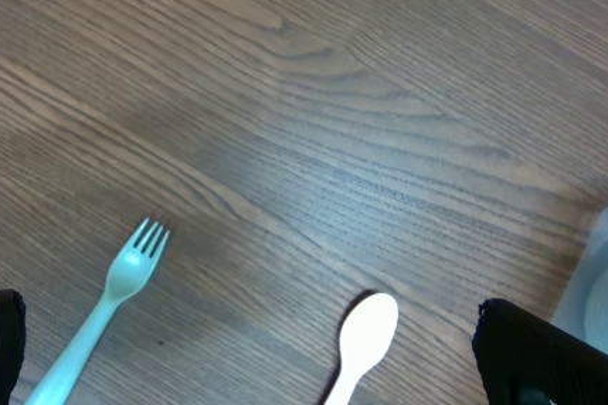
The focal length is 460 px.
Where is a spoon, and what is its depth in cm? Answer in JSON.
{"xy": [370, 324], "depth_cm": 30.5}
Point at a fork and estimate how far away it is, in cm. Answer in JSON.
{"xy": [136, 258], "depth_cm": 29.8}
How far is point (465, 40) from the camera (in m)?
0.333
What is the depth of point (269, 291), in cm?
30.8
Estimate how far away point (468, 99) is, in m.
0.329
